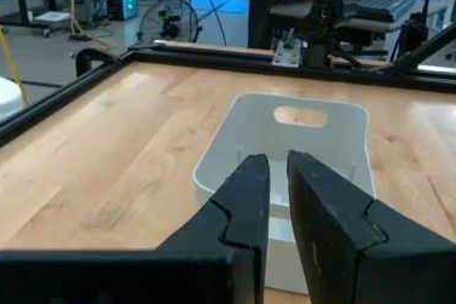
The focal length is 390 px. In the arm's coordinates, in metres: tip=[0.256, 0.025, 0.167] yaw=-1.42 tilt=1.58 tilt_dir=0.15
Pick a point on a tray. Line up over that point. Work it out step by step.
Tray: at (340, 114)
Spot straight below the gripper: below the image
Offset right in the image ≈ 0.099 m
Offset up in the image ≈ 0.281 m
Image right, in the arm's axes = (cos(yaw), sin(yaw)) = (cos(-1.42), sin(-1.42)) = (0.150, -0.989)
Image up, in the arm's axes = (-sin(yaw), cos(yaw)) = (0.989, 0.150)
Move = offset right × image right + offset up × image up = 0.099 × (0.150, -0.989) + 0.281 × (0.989, 0.150) = (0.293, -0.056) m
New position = tip + move = (0.256, 0.025) + (0.293, -0.056) = (0.549, -0.031) m
Distance to move = √(0.293² + (-0.056)²) = 0.298 m
Lined up already (within 0.02 m)? 0.298 ≥ 0.02, so no
